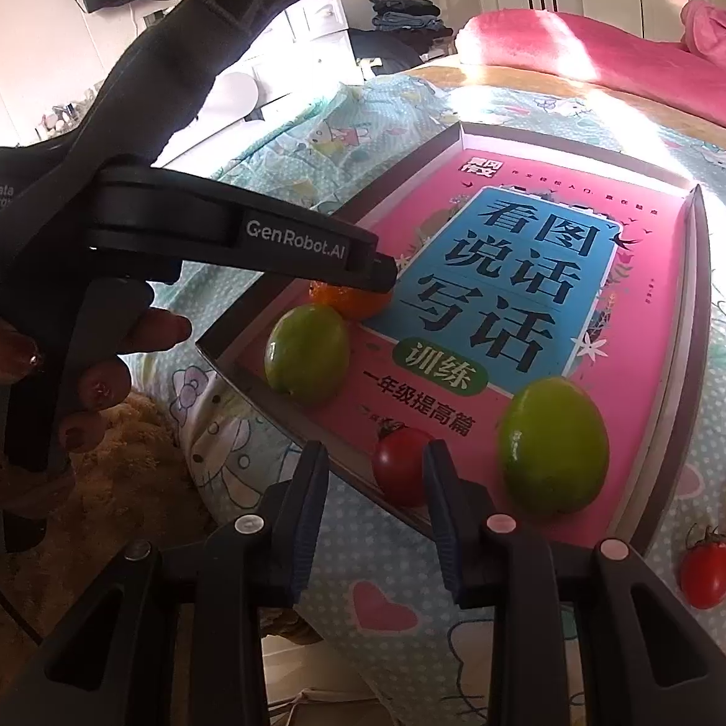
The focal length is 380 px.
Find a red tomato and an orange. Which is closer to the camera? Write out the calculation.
Red tomato: pixel (398, 461), depth ~ 12.6 cm
Orange: pixel (356, 304), depth ~ 19.0 cm
Depths: 12.6 < 19.0
Answer: red tomato
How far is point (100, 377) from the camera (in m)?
0.095
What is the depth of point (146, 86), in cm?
6.0
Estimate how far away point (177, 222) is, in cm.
7.0
